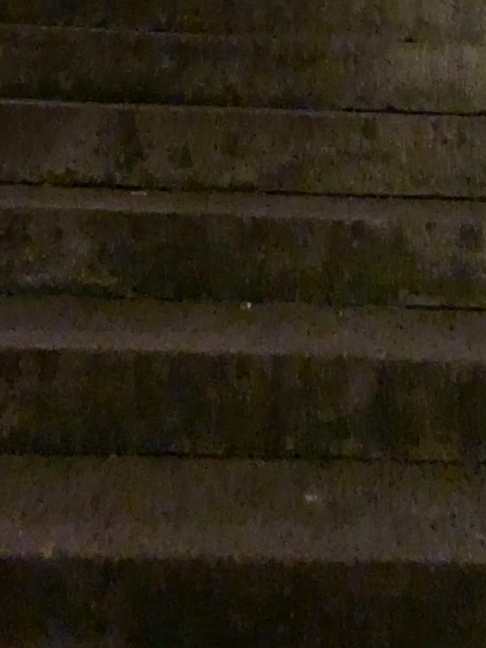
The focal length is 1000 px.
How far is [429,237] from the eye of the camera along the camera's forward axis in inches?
71.5

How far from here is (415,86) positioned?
7.61ft

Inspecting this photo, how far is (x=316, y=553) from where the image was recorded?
4.07ft

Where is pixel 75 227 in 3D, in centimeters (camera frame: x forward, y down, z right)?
(172, -17, -29)

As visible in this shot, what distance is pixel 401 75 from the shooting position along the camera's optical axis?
235 centimetres

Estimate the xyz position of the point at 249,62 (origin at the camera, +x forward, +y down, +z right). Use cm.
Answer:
(232, -61, 2)

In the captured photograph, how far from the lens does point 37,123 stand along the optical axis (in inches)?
80.9

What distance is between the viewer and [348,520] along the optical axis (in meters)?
1.35

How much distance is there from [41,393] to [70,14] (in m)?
1.32

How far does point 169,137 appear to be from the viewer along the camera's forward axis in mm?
2061

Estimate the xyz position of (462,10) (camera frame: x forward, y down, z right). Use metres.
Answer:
(2.68, -0.84, 0.59)

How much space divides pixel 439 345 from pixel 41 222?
70 cm

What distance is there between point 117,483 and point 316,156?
92cm

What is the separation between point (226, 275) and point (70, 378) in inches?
16.3

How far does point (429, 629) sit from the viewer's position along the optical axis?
4.11 ft

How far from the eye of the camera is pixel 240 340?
1551 millimetres
